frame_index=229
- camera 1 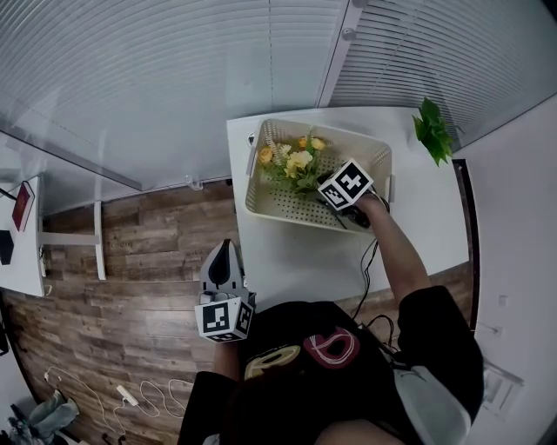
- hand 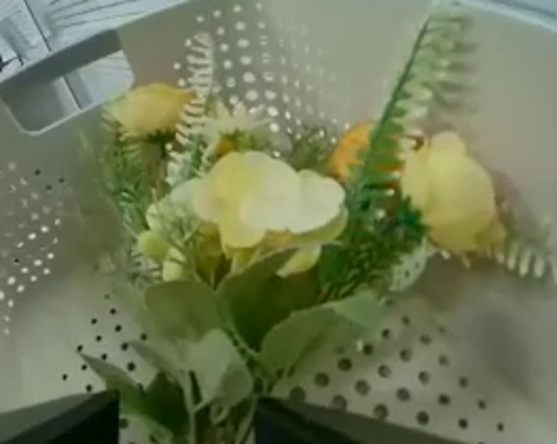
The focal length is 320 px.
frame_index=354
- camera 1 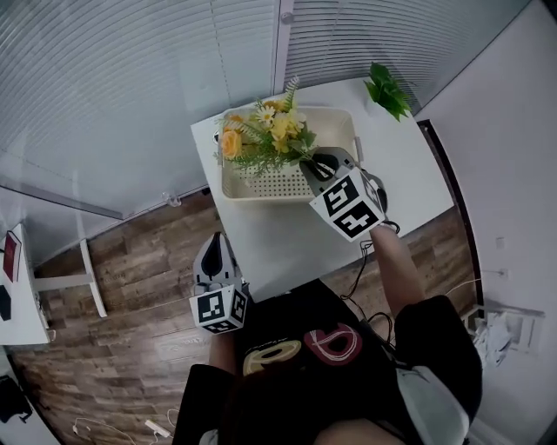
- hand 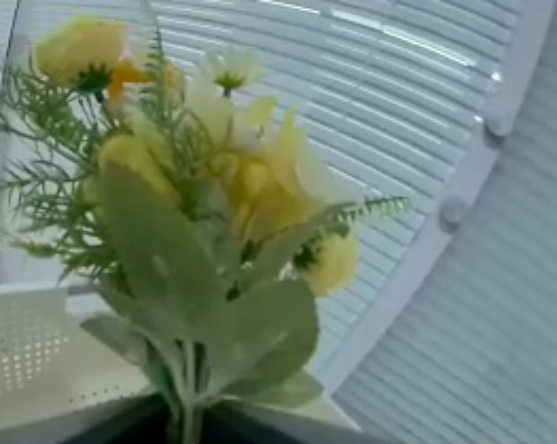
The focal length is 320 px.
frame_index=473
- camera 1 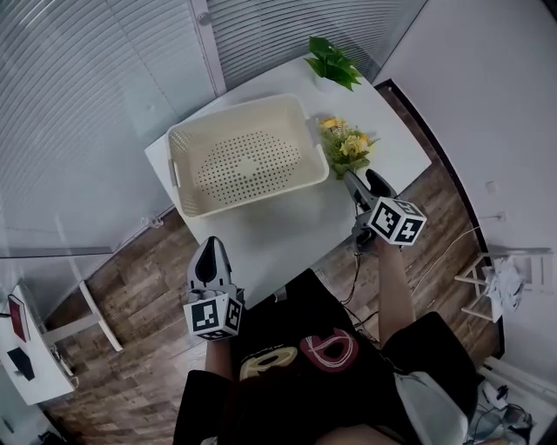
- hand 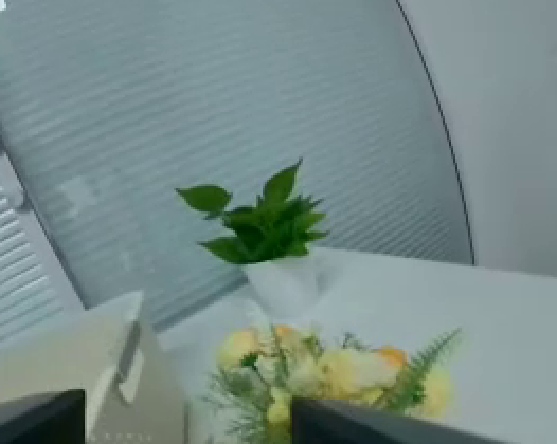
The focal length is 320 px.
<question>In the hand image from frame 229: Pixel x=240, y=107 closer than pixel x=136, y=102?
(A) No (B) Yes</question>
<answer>(A)</answer>
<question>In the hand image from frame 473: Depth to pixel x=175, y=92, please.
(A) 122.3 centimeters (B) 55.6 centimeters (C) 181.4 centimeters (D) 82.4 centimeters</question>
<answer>(B)</answer>
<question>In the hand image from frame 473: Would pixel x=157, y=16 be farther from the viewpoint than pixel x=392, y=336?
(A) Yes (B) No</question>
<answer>(A)</answer>
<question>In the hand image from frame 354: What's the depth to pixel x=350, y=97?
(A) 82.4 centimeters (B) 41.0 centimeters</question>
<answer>(B)</answer>
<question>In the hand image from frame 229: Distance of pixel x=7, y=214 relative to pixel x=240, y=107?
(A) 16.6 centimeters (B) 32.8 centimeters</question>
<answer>(A)</answer>
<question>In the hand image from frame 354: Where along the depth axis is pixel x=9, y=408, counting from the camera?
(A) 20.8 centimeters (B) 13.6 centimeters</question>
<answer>(A)</answer>
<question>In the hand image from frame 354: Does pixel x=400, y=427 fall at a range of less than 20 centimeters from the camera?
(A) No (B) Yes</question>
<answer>(A)</answer>
